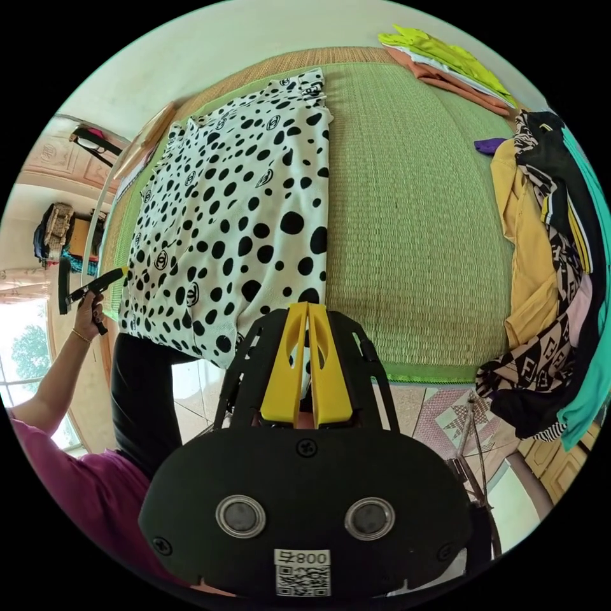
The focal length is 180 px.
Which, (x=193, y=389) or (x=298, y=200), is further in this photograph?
(x=193, y=389)

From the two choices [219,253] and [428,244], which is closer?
[428,244]

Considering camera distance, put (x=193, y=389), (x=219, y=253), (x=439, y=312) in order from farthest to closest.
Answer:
(x=193, y=389) → (x=219, y=253) → (x=439, y=312)

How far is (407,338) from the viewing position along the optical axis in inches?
5.48

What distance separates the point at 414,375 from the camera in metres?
0.135

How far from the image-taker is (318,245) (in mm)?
157

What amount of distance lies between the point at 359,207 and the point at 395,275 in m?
0.076

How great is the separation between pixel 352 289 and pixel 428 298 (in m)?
0.069

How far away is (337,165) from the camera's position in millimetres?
161

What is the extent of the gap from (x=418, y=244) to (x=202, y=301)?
0.796 ft

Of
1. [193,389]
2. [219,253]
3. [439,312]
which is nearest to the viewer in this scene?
[439,312]

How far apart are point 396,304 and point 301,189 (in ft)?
0.497

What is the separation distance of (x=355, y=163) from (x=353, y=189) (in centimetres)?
4.0

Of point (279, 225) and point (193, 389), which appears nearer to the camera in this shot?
point (279, 225)

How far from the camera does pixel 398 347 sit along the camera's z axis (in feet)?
0.463

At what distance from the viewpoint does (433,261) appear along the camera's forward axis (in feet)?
0.440

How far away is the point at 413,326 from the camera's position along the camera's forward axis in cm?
13.8

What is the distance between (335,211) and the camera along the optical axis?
0.162 m

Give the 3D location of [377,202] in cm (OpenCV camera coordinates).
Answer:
(6.9, -10.5, 15.0)

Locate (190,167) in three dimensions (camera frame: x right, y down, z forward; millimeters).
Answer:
(-226, -272, 231)

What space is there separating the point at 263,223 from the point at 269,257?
0.040 m

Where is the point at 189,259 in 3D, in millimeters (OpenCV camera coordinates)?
(-156, -65, 200)

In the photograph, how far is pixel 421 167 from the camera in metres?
0.133
